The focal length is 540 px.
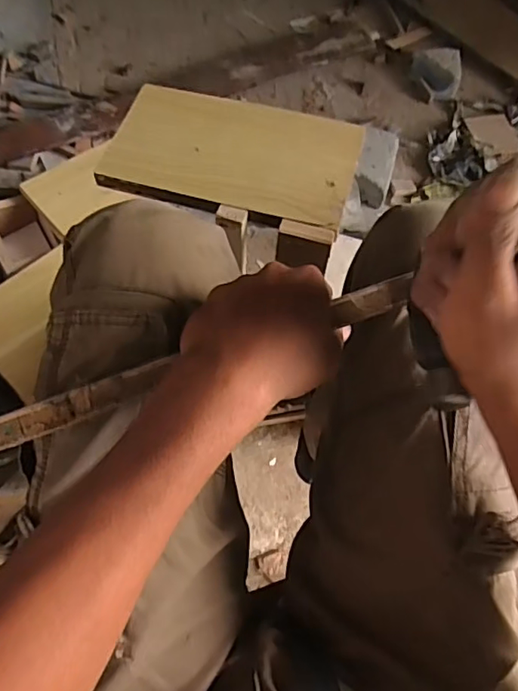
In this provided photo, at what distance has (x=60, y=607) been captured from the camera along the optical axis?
0.749 feet

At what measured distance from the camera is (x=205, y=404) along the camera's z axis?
10.62 inches

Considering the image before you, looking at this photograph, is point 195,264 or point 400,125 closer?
point 195,264

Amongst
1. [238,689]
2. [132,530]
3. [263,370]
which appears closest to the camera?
[132,530]

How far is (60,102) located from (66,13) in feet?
1.344

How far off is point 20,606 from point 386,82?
1579mm

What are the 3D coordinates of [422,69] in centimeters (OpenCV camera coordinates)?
(44.3, -74.8, 147.6)

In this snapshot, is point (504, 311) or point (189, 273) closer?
point (504, 311)

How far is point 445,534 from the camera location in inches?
13.96

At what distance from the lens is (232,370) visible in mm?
279

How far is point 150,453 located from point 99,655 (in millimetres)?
93

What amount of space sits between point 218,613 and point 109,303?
0.226m

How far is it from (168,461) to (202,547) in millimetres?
128

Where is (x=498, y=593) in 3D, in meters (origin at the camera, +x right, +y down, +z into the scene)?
(0.161, 0.167, 0.365)

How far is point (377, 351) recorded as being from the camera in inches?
15.84

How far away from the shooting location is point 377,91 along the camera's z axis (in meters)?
1.482

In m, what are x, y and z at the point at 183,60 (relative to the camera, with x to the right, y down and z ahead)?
(-0.207, -0.786, 1.500)

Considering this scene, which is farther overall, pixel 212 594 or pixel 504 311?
pixel 212 594

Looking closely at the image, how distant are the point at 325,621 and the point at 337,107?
1.363 metres

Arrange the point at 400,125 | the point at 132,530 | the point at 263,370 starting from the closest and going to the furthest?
the point at 132,530 < the point at 263,370 < the point at 400,125

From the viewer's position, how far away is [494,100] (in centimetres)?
147.0

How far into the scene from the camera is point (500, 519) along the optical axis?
0.357 m

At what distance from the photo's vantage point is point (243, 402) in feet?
0.907
